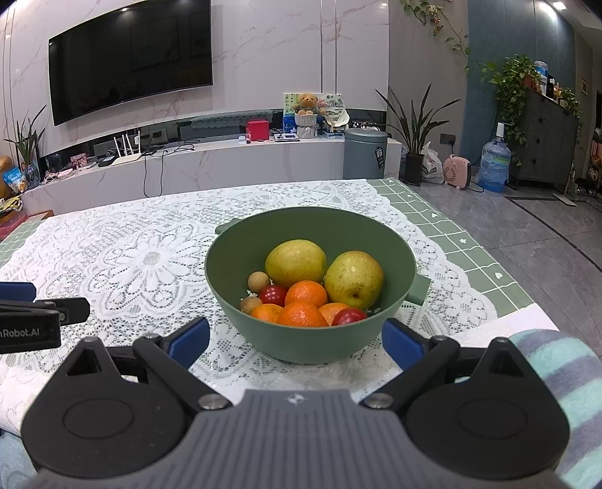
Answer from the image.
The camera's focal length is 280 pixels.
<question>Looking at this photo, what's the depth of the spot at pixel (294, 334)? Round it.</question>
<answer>0.2 meters</answer>
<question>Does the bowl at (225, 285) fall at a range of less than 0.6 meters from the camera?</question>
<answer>yes</answer>
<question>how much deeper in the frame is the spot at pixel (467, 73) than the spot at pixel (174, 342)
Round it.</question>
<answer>1.6 meters</answer>
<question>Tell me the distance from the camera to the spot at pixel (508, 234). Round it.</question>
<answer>1.3 meters</answer>
